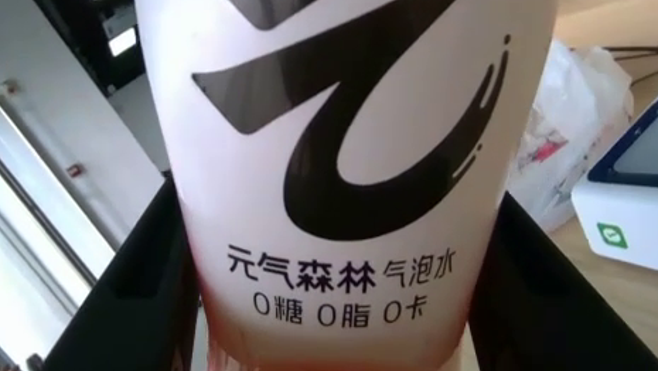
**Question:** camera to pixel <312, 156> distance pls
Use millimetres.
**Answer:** 65 millimetres

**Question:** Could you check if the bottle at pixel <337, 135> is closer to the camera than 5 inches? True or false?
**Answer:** True

